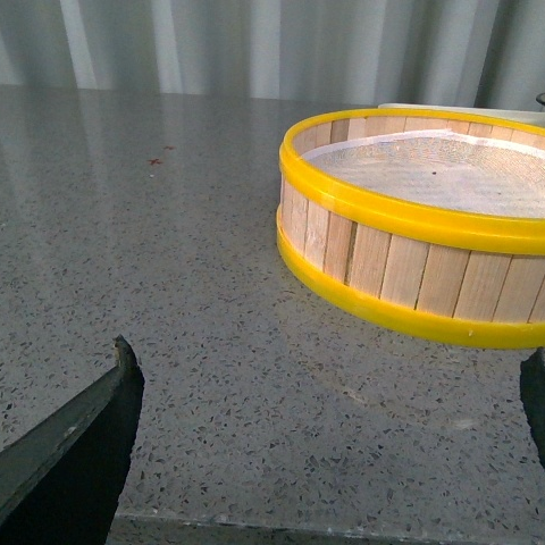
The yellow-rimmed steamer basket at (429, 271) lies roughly 12 centimetres from the fingertips.
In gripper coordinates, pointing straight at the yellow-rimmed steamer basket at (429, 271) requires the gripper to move down.
